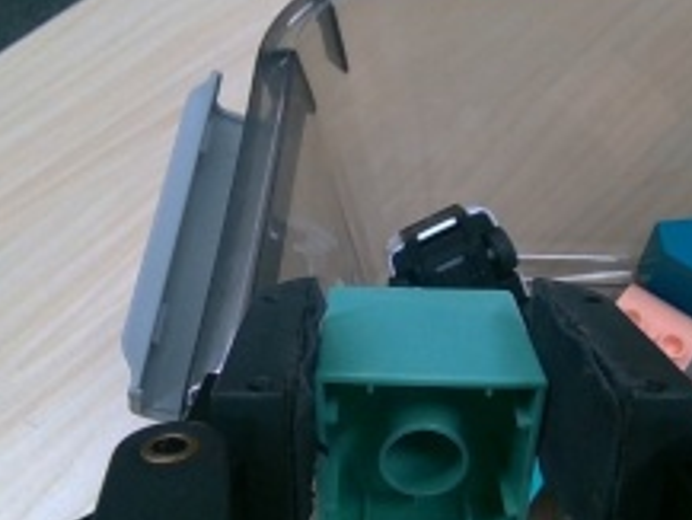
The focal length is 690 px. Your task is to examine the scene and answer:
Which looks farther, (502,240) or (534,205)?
(534,205)

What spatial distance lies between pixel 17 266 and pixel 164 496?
28.7 cm

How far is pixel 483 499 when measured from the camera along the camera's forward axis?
0.330ft

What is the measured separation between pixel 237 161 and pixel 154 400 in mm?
59

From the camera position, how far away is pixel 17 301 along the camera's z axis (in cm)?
30.8

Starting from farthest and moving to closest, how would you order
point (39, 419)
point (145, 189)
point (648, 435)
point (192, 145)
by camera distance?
1. point (145, 189)
2. point (39, 419)
3. point (192, 145)
4. point (648, 435)

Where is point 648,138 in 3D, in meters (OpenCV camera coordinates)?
(0.133, -0.053, 0.302)

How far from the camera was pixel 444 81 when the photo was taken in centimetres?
21.7

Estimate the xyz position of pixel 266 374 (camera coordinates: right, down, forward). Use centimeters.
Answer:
(-0.9, 1.3, 8.0)

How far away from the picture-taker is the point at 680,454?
7.3 cm

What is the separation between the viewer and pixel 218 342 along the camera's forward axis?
14.3cm

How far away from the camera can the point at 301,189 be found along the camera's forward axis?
0.185m

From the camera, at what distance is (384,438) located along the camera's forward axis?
98 mm

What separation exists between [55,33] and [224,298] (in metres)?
0.310

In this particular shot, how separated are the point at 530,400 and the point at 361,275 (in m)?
0.164

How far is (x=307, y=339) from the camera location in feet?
0.305

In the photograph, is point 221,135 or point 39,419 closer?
point 221,135

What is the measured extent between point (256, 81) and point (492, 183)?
13.1cm

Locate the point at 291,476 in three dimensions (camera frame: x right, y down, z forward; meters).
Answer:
(-0.006, 0.024, 0.077)

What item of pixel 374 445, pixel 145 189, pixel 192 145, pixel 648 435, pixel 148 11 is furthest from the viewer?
pixel 148 11

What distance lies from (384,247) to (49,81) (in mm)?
221

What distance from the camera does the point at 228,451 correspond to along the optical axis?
0.249ft

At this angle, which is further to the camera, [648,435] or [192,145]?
[192,145]
